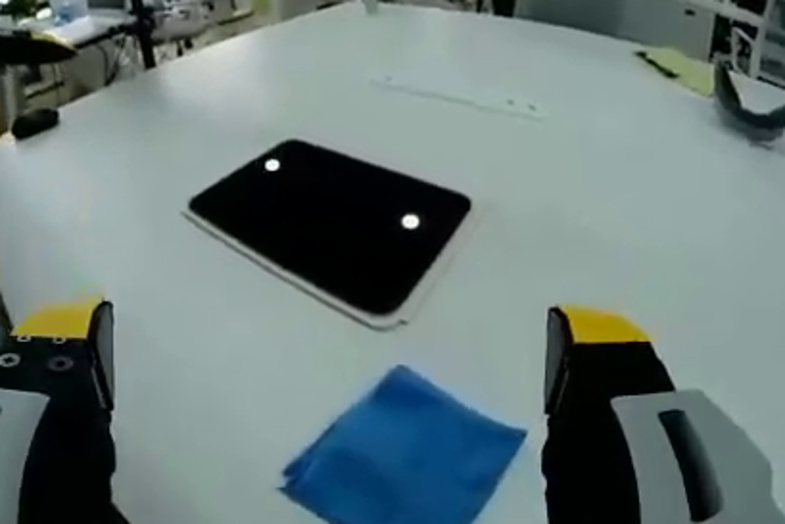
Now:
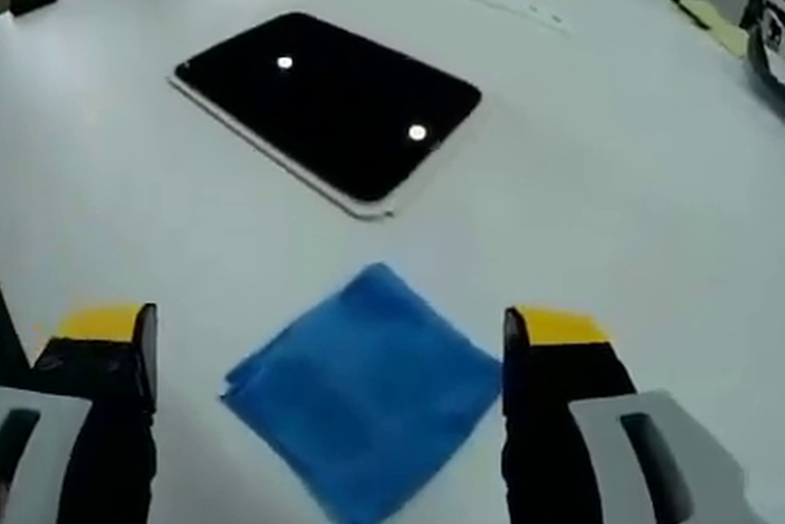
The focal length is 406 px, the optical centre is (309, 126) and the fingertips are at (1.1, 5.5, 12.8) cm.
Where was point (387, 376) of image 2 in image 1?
[421, 454]
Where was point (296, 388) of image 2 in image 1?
[345, 473]
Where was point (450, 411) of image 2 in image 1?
[477, 473]
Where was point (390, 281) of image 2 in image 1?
[412, 378]
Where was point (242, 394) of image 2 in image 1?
[299, 484]
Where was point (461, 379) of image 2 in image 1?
[485, 447]
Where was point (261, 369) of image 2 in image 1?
[314, 461]
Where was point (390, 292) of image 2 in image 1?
[414, 387]
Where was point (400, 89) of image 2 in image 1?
[398, 205]
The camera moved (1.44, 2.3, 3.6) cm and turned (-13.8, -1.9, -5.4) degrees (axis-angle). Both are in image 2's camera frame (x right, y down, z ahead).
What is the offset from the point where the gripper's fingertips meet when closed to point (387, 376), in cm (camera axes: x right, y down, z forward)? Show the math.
Same point in image 1: (421, 454)
Lens distortion: too large to triangulate
Estimated depth ≈ 14.7 cm
Right of the camera ≈ 3.3 cm
Down from the camera ≈ 10.7 cm
Offset = (right, down, depth) - fingertips = (3.3, 10.7, 14.7) - (1.1, 5.5, 12.8) = (2.2, 5.2, 1.9) cm
Between the fingers? no
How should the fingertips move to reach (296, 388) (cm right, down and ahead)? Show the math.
Same point in image 1: (345, 473)
Lens distortion: too large to triangulate
Estimated depth ≈ 14.6 cm
Right of the camera ≈ -0.5 cm
Down from the camera ≈ 11.1 cm
Offset = (right, down, depth) - fingertips = (-0.5, 11.1, 14.6) - (1.1, 5.5, 12.8) = (-1.6, 5.6, 1.8) cm
Between the fingers? no
